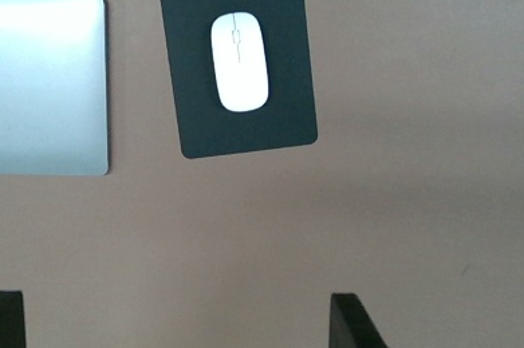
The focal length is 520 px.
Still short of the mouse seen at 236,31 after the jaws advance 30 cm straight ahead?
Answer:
Yes.
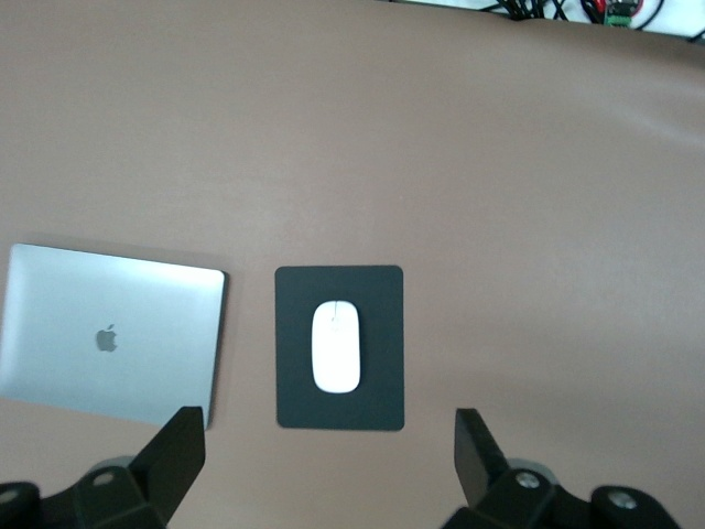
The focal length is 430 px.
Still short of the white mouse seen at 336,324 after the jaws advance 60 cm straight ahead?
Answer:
No.
